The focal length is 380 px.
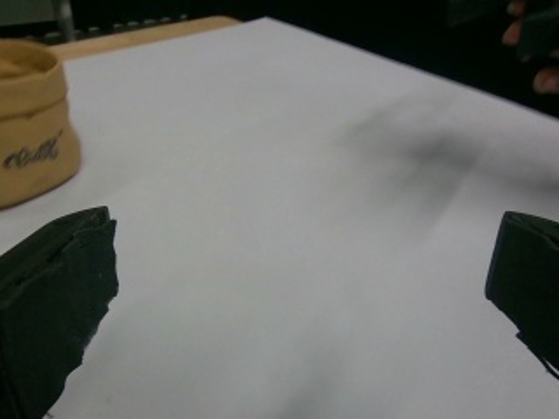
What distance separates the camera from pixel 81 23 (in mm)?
2050

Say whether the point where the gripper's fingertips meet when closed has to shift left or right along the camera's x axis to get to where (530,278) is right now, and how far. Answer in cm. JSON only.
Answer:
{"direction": "right", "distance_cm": 4.5}

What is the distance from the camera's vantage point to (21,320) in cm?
5.6

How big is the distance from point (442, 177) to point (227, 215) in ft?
0.675

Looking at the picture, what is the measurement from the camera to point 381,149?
1.204 feet

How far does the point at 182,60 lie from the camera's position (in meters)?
0.457

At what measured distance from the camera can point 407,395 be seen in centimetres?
18.5

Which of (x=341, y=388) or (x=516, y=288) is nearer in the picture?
(x=516, y=288)

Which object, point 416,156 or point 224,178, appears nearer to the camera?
point 224,178

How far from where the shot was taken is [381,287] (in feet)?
0.768

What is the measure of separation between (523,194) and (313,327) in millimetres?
261

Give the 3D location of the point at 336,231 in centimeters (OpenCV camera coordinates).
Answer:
(3.9, 1.5, 26.6)

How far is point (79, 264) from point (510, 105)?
1.956 ft

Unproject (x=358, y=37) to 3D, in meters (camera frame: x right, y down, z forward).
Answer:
(0.242, -0.526, 1.164)

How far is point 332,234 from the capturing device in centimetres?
26.3

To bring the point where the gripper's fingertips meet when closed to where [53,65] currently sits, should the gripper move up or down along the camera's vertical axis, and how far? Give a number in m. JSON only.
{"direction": "up", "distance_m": 0.098}

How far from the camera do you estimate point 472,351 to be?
0.693 feet

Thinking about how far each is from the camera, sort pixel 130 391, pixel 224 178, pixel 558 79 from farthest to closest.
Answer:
1. pixel 558 79
2. pixel 224 178
3. pixel 130 391

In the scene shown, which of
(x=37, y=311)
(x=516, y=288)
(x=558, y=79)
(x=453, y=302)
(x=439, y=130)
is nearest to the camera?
(x=37, y=311)

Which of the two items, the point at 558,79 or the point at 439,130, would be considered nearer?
the point at 558,79

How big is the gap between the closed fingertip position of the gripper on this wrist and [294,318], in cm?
10.5

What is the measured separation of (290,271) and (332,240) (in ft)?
0.145

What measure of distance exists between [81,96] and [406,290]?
0.326 metres

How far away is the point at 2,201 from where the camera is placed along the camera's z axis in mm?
220

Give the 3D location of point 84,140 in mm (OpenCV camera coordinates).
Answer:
(-155, -55, 296)

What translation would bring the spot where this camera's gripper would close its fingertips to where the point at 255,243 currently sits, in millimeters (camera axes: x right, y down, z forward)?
(-21, 14, 129)

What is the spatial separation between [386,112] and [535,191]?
167mm
